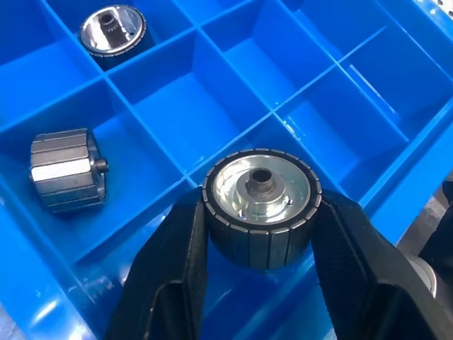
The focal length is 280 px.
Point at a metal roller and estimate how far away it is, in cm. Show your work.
Location: (69, 168)
Edges: (63, 131), (74, 209)
Apparent span = √((74 − 63)² + (209 − 131)²) = 79 px
True span ≈ 3.2 cm
Depth = focal length × true span ÷ apparent span = 280 × 3.2 ÷ 79 = 11.3 cm
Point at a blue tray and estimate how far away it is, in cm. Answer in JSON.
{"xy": [338, 84], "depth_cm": 15.2}
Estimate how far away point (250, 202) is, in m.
0.084
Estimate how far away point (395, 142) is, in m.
0.143
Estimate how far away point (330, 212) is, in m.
0.081
